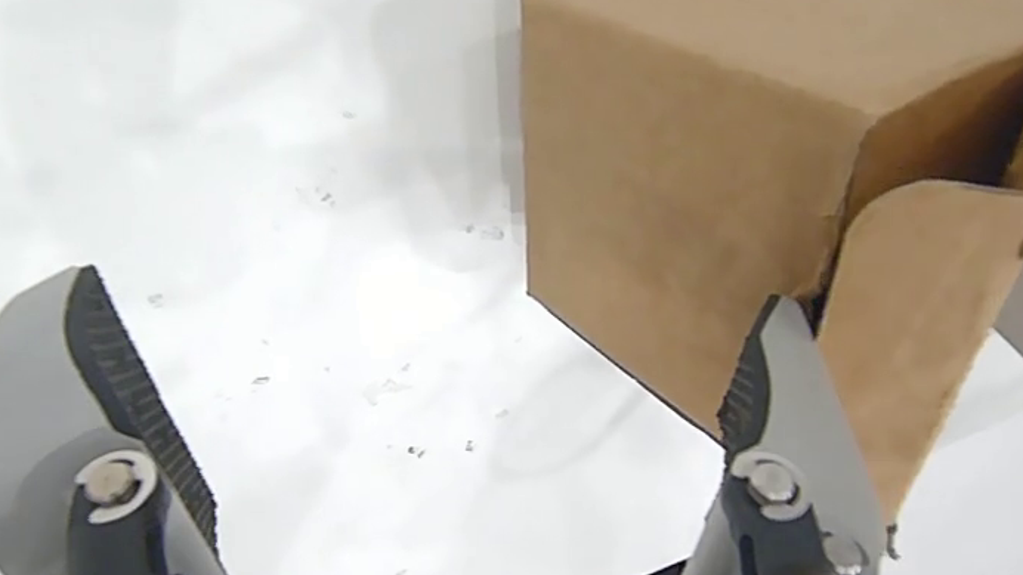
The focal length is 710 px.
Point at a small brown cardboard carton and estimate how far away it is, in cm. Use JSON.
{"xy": [759, 116], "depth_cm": 11.4}
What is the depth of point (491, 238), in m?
0.210
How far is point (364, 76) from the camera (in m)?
0.169
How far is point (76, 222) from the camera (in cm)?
16.8
